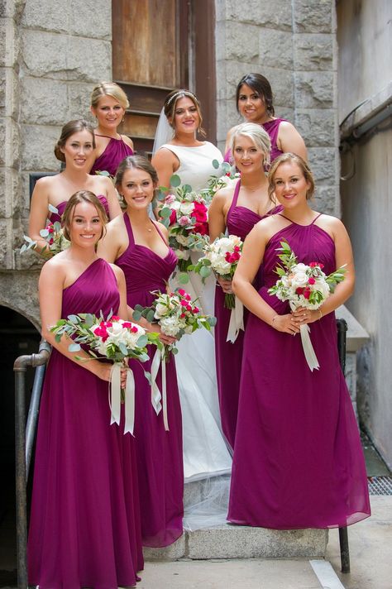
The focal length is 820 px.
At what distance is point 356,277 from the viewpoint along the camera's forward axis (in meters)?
9.19

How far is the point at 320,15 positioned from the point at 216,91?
4.33ft

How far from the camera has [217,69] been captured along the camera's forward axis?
7.39 meters

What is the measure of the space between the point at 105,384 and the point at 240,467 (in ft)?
3.41

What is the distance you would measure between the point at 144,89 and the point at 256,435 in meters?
3.96

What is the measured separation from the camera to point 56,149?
5238mm

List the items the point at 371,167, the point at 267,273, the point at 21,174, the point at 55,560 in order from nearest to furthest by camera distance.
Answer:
the point at 55,560 < the point at 267,273 < the point at 21,174 < the point at 371,167

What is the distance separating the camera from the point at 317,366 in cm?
452

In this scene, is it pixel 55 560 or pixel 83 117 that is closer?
pixel 55 560

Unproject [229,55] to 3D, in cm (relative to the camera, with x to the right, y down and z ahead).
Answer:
(30, -213, 737)

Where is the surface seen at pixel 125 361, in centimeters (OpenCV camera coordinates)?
(-34, 32, 398)

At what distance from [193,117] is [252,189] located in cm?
80

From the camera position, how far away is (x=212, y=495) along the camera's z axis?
4.97 metres

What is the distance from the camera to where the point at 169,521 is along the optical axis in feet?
14.8

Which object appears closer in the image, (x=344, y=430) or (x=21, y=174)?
(x=344, y=430)

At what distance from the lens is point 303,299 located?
14.0ft

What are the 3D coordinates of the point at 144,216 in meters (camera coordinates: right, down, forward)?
(-0.29, -0.44, 4.60)

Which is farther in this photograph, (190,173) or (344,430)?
(190,173)

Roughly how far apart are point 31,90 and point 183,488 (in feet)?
11.9

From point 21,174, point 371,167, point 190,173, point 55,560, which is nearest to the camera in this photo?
point 55,560

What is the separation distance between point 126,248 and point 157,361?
0.64m

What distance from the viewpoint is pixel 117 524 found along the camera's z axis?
3.99 m

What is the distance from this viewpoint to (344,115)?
9.80m
